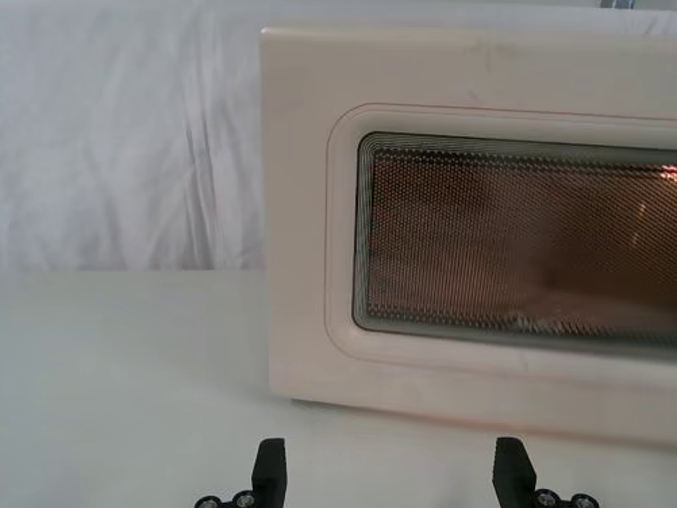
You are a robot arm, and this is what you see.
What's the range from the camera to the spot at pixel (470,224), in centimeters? 33.9 centimeters
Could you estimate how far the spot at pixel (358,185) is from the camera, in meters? 0.331 meters
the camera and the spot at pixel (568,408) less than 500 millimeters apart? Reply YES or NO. YES
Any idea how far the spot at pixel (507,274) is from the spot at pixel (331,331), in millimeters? 124 millimeters
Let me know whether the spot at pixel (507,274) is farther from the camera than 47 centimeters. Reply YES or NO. NO
